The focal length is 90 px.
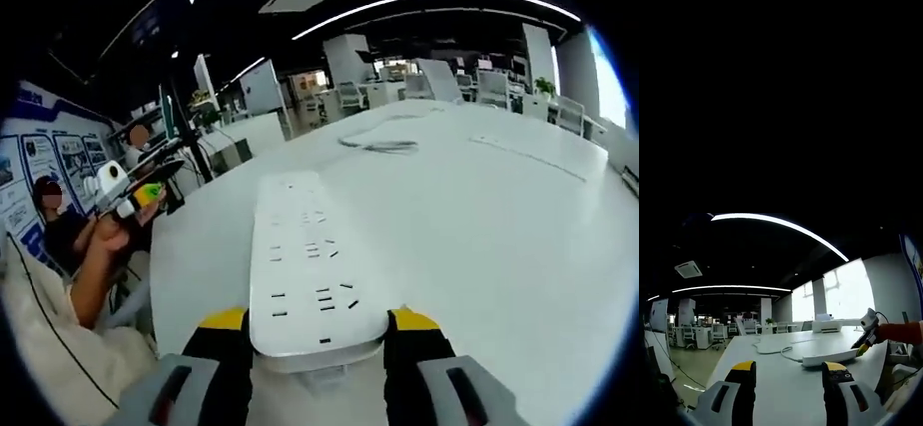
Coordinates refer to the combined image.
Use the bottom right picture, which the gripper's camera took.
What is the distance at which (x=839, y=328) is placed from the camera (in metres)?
1.132

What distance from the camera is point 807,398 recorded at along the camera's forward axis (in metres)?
0.126

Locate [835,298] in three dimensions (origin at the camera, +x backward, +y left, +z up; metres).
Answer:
(-2.643, -1.548, 0.659)

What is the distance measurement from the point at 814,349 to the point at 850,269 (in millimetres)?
2882

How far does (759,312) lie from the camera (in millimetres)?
5794

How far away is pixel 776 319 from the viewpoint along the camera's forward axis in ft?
21.236

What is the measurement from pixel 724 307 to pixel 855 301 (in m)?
6.578

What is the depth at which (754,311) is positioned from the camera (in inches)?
227.14

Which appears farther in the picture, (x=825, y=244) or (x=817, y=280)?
(x=817, y=280)

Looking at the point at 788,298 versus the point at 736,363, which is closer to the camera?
the point at 736,363

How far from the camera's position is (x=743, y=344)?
59.3 centimetres

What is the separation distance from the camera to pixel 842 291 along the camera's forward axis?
2.388 metres

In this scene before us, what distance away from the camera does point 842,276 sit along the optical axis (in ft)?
7.608

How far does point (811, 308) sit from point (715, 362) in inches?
147.93

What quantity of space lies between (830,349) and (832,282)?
9.716 ft

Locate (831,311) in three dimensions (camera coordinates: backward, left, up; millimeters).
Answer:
(-2796, -1453, 254)

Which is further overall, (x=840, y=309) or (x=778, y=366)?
(x=840, y=309)

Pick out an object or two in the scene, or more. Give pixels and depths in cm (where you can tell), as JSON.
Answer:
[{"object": "white desk", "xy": [772, 390], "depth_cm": 15.6}, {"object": "white cable", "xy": [788, 356]}, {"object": "orange sleeve", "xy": [901, 333]}, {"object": "strip", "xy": [830, 357], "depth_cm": 24.9}]
